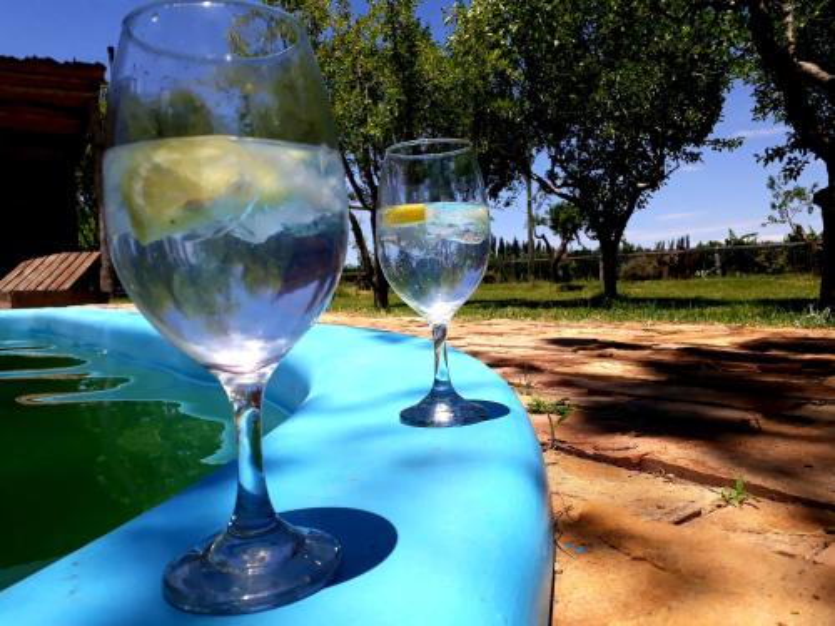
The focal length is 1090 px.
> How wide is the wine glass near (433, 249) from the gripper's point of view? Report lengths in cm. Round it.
Approximately 7 centimeters.
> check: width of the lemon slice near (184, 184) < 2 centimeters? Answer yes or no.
No.
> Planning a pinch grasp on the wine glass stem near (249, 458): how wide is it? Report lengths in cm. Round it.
Approximately 1 centimeter.
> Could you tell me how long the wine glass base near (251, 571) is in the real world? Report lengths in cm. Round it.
Approximately 7 centimeters.
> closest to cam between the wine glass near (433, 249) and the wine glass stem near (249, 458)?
The wine glass stem.
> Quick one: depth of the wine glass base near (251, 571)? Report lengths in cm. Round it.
Approximately 40 centimeters.
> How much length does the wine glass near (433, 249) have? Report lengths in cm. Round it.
Approximately 19 centimeters.
